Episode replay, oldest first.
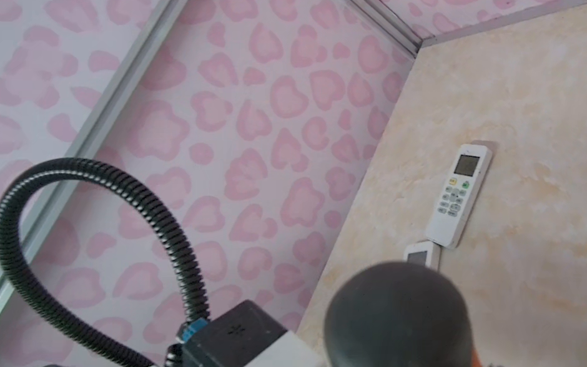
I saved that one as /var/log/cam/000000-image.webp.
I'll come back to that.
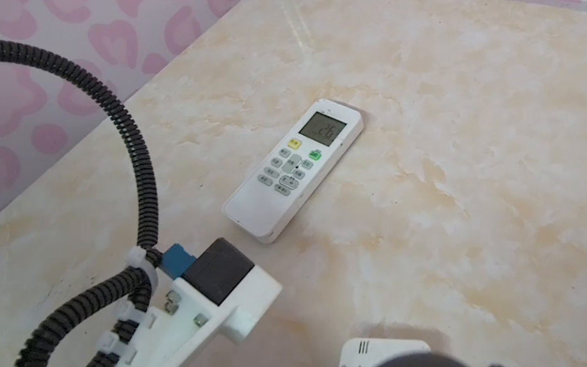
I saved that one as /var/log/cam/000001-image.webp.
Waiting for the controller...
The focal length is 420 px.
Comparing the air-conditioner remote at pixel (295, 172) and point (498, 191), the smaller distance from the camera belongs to point (498, 191).
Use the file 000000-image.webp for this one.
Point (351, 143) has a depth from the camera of 840 mm.
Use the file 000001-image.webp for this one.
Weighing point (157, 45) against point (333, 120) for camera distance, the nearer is point (333, 120).
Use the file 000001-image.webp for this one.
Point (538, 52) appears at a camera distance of 343 mm.
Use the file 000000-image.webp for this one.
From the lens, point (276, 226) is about 810 mm away.
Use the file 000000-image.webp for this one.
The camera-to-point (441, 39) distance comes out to 756 mm.
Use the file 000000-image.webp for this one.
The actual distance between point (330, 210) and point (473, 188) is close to 386 mm.
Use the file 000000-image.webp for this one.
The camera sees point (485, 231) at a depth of 456 mm.
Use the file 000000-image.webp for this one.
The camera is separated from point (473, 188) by 484 mm.
